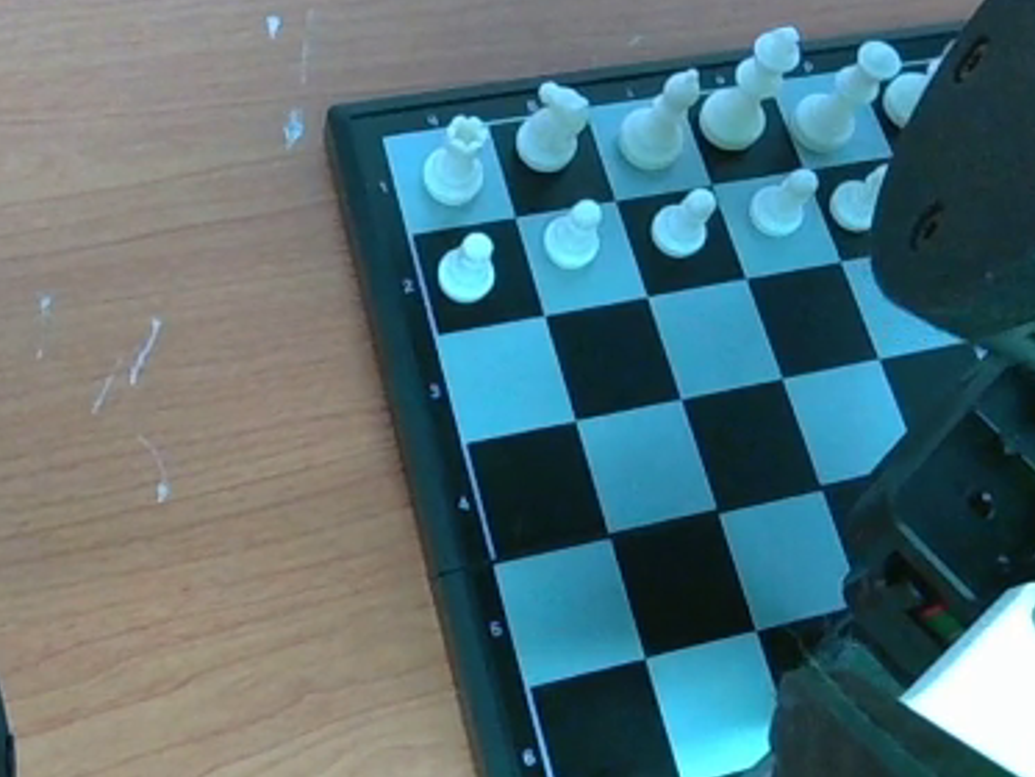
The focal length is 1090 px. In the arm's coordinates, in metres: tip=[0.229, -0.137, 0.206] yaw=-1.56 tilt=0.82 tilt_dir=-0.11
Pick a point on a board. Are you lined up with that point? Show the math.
Board: at (645, 437)
Where the gripper would land, going straight down: (294, 760)
Error right in the picture ≈ 0.093 m
Error up in the picture ≈ 0.083 m
Picture right, in the arm's axes = (cos(yaw), sin(yaw)) = (cos(-1.56), sin(-1.56)) = (0.011, -1.000)
Picture up, in the arm's axes = (-sin(yaw), cos(yaw)) = (1.000, 0.011)
Move = error right × picture right + error up × picture up = 0.093 × (0.011, -1.000) + 0.083 × (1.000, 0.011) = (0.084, -0.092) m
Target = tip + move = (0.229, -0.137) + (0.084, -0.092) = (0.313, -0.229) m
Length of the move = √(0.084² + (-0.092)²) = 0.125 m
Lined up (within 0.02 m)? 0.125 ≥ 0.02, so no
